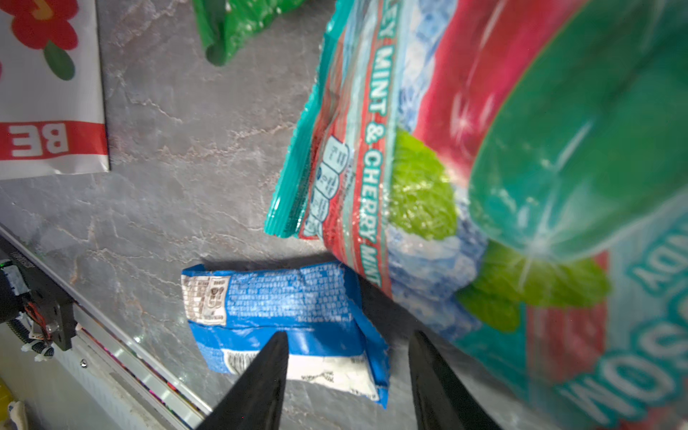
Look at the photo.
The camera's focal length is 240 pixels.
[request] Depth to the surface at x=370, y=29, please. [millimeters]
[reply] 66 millimeters
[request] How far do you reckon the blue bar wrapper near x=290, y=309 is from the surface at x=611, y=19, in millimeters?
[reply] 121 millimeters
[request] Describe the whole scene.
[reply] A gripper with two dark fingers reaches over a grey, marbled surface towards a small blue and white wrapper. A large, shiny red and teal packet with mint and cherry wording fills much of the right side. Part of a green wrapper and a white packet with red flowers show at the top left.
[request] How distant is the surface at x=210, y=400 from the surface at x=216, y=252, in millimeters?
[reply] 120 millimeters
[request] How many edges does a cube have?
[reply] A cube has 12 edges.
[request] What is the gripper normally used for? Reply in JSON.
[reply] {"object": "gripper", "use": "grasping and holding objects"}
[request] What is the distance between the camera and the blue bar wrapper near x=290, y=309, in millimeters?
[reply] 109 millimeters
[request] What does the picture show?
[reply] It shows a gripper above a small blue and white wrapper on a grey surface, with a large colourful packet and parts of other packaging nearby.
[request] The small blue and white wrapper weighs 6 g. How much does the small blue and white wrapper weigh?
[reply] The small blue and white wrapper weighs 6 g.
